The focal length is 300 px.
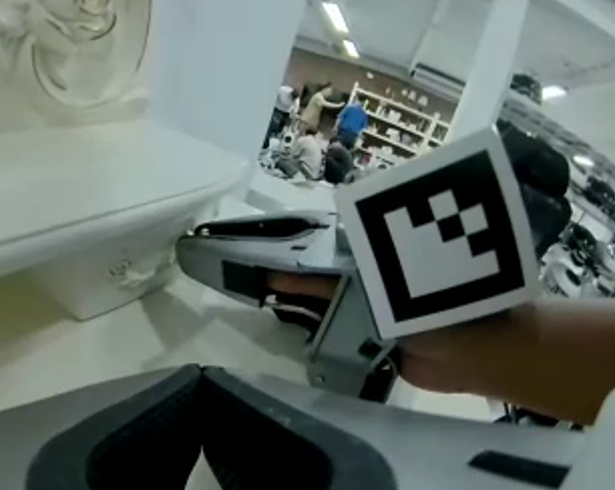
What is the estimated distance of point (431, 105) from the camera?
4.558 m

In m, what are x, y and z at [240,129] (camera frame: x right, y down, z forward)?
(-0.127, -0.237, 0.587)

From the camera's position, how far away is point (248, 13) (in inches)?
15.37

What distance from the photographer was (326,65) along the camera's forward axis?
438.9cm

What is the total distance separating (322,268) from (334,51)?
16.239 feet

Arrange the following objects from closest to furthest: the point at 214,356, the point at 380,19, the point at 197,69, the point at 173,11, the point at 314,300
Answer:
1. the point at 314,300
2. the point at 214,356
3. the point at 173,11
4. the point at 197,69
5. the point at 380,19

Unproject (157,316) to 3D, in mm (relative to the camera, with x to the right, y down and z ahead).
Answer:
(-99, 52, 189)

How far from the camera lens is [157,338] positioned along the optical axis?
17.7 cm

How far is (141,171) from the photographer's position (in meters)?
0.157

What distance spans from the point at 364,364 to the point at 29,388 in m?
0.170

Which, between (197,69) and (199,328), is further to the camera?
(197,69)

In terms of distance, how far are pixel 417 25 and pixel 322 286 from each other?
4.547 meters

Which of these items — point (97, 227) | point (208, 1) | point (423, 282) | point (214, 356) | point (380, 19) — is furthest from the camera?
point (380, 19)

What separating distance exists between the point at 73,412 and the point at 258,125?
28.50 inches

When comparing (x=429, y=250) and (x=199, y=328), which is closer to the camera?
(x=429, y=250)

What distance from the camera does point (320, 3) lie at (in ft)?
11.556

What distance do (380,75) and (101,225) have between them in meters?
5.182

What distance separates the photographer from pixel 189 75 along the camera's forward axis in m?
0.321

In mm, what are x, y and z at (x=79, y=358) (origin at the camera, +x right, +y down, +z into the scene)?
(-123, 69, 135)

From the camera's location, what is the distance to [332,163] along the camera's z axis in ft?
13.974

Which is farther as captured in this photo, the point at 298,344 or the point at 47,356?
the point at 298,344

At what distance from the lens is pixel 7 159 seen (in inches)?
4.08

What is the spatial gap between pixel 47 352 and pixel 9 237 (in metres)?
0.096
